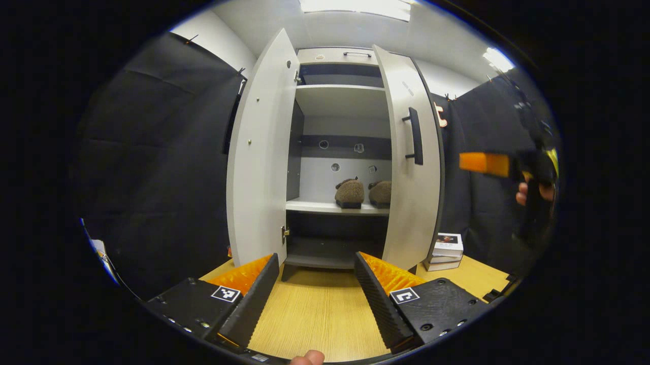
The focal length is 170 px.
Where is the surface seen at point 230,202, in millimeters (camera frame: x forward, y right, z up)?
(233, -152, -31)

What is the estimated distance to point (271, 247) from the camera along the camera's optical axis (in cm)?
38.1

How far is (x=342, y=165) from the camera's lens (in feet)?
2.56

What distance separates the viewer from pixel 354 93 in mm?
530

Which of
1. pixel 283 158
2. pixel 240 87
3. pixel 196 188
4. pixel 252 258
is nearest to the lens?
pixel 252 258

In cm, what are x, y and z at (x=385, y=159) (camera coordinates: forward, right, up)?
(76.8, 31.0, 14.8)

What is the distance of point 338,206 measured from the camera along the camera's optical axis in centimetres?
50.4

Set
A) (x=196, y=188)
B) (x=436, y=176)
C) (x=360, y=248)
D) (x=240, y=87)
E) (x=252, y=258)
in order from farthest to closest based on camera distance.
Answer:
(x=240, y=87), (x=196, y=188), (x=360, y=248), (x=436, y=176), (x=252, y=258)

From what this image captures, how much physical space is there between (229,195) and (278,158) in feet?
0.76

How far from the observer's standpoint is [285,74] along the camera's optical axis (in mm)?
387

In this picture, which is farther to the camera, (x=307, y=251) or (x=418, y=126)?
(x=307, y=251)

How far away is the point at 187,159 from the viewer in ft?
2.19

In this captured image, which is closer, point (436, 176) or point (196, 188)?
point (436, 176)

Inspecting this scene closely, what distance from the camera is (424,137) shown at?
1.163 ft

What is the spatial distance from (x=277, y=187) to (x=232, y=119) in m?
0.24

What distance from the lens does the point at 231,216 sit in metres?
0.23

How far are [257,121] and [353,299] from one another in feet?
2.04

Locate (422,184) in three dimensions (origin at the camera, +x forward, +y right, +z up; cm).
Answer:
(34.1, 23.6, 0.3)

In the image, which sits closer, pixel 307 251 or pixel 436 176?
pixel 436 176

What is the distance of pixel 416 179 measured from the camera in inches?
12.85

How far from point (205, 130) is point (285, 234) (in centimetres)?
89.3

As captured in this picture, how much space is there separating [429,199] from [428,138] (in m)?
0.19
